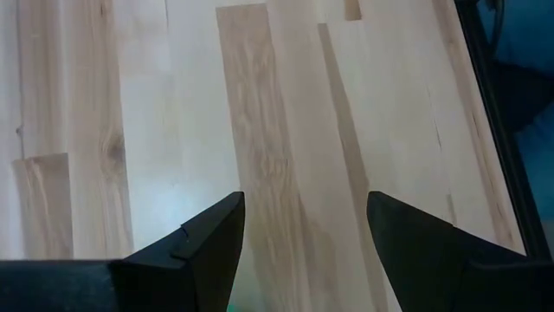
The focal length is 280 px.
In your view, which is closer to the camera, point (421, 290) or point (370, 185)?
point (421, 290)

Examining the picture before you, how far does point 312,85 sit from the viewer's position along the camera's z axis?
247 mm

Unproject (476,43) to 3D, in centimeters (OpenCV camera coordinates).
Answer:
(18.9, -11.0, 26.6)

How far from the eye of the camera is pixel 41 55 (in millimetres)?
230

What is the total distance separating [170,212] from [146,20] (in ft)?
0.550

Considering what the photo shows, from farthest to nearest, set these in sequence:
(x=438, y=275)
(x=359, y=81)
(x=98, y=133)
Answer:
(x=359, y=81)
(x=98, y=133)
(x=438, y=275)

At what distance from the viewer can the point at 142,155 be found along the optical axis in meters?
0.225

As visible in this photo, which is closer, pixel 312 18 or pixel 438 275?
pixel 438 275

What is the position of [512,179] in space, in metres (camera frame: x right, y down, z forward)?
(0.208, 0.019, 0.247)

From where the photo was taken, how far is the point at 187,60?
0.791 ft

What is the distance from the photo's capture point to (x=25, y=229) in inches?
8.23

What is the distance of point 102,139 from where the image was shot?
22.4 cm

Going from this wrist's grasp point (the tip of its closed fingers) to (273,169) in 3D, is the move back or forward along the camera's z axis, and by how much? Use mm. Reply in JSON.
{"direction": "forward", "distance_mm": 123}

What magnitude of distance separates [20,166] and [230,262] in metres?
0.228

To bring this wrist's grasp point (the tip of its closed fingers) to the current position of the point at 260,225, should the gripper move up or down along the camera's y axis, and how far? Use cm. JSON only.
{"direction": "down", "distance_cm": 3.4}

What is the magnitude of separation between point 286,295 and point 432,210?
0.141 m

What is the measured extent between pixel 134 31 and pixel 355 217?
0.246m

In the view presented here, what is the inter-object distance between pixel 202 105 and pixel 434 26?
0.756 ft

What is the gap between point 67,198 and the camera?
0.706 feet

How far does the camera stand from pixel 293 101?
0.798ft

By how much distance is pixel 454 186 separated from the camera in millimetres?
243

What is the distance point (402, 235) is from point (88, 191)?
0.230 meters

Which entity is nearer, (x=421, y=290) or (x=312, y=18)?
(x=421, y=290)

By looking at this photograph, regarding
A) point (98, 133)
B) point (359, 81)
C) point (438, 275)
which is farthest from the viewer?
point (359, 81)

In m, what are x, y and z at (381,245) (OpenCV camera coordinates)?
(0.033, 0.028, 0.092)

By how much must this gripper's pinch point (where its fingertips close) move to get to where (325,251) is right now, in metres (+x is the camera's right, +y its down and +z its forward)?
(0.027, 0.055, 0.116)

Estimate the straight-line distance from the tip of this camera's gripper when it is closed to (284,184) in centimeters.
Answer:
12.2
